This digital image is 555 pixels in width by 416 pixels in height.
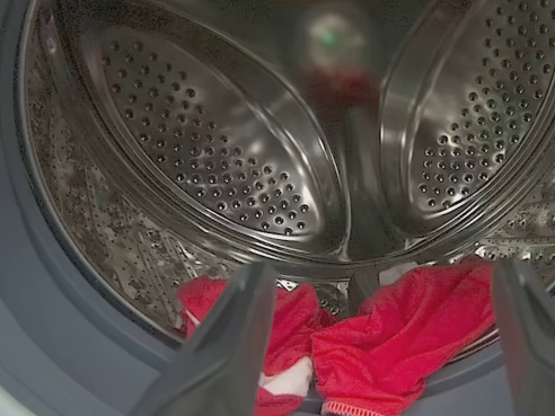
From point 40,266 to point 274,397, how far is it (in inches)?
5.35

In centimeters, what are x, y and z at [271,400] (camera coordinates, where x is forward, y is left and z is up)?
(30.9, 0.3, -10.6)

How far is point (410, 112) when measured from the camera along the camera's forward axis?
1.650ft

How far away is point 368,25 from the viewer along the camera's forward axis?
0.463m

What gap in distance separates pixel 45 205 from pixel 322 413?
0.181 meters

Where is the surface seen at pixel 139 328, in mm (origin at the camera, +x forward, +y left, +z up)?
(318, 73, -66)

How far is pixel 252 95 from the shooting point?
1.709 ft

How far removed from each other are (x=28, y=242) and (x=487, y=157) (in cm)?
39.5

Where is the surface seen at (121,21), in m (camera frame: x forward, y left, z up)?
(0.467, 0.125, 0.150)

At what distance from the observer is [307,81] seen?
0.518 metres

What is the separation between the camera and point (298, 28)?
18.78 inches

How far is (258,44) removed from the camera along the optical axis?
1.617 ft

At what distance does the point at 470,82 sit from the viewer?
1.549 feet

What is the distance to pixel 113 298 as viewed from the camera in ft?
1.035

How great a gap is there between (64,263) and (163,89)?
0.244m

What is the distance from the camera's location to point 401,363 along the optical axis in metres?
0.315
